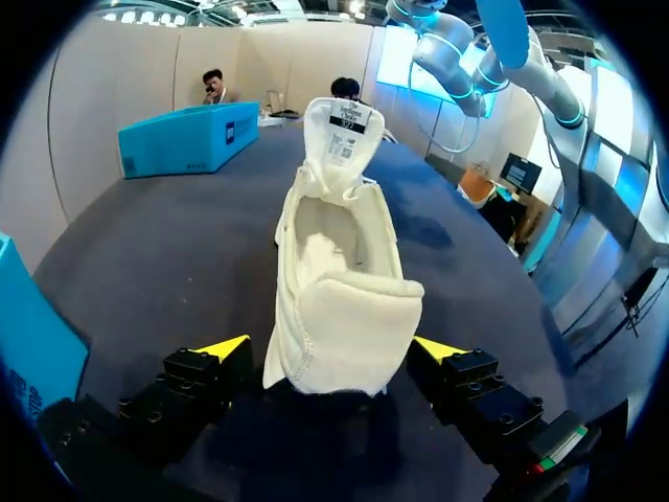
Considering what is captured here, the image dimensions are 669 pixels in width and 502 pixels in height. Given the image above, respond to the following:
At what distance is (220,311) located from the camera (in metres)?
0.18

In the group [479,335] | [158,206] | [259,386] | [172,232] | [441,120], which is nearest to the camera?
[259,386]

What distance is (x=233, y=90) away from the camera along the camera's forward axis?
1.76 meters

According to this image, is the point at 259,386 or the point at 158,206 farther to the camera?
the point at 158,206

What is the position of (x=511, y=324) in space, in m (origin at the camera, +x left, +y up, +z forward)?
(-0.239, -0.091, 0.213)

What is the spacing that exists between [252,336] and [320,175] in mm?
151

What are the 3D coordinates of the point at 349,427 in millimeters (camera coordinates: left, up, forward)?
(-12, -123, 125)

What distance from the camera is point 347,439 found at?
0.12 m

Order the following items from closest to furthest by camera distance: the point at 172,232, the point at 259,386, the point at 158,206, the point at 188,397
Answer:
the point at 188,397 → the point at 259,386 → the point at 172,232 → the point at 158,206

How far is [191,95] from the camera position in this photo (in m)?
1.53

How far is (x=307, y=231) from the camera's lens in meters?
0.22

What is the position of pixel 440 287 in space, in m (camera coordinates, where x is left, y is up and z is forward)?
(-0.133, -0.038, 0.249)

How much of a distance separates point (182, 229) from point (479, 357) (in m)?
0.33

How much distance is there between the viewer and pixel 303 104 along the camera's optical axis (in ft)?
6.24

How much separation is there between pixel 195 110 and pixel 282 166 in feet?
1.69

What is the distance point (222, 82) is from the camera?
1492 millimetres

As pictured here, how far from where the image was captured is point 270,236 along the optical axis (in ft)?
0.89

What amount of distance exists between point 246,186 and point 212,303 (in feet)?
0.84

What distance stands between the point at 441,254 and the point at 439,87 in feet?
6.14

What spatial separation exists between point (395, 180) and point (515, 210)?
87.48 inches

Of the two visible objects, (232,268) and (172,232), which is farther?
(172,232)

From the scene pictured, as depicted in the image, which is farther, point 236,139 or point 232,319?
point 236,139

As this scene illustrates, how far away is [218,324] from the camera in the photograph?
6.69 inches
